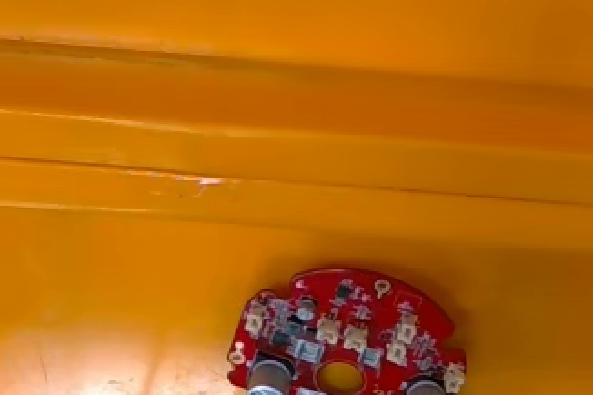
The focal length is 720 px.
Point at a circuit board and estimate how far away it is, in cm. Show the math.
Location: (379, 339)
Edges: (241, 321), (455, 393)
Size in the image = √((455 - 241)² + (393 - 321)²) = 226 px
Actual size ≈ 8.9 cm
Depth = focal length × actual size / size in the image = 720 × 8.9 / 226 = 28.4 cm
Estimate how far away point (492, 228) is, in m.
0.208
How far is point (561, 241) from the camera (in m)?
0.209
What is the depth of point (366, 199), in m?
0.206
